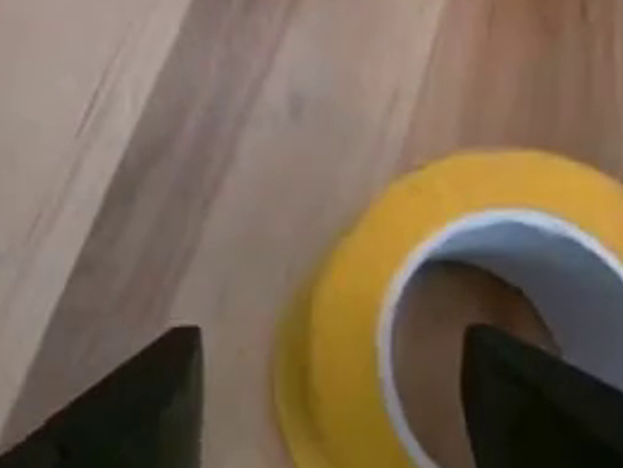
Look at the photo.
Operator: how far is it the point at 125,149 to the point at 586,352
In inches, please. No need to be exact. Don't use digits.
Robot: three inches
Operator: Estimate the camera's range to the point at 423,426. In inches, please. No need to be exact. Don't use digits.
Robot: five inches
Operator: Estimate how far from the lens the point at 426,364 is. In inches, please. No need to be exact. Don't use digits.
Robot: five inches
Operator: Work out how far the point at 586,352 is from the camera's viewpoint. In inches, please. No need to be exact. Don't use digits.
Robot: five inches
Operator: Depth reading at the point at 125,149 (inches)? No need to be exact. Don't use digits.
Robot: five inches
Operator: How far is the point at 268,144 from me, looking through this camera (inches)? No need to be exact. Don't use digits.
Robot: five inches
Operator: depth of the point at 58,399
In inches, please. No need to be exact. Don't use digits.
Robot: four inches
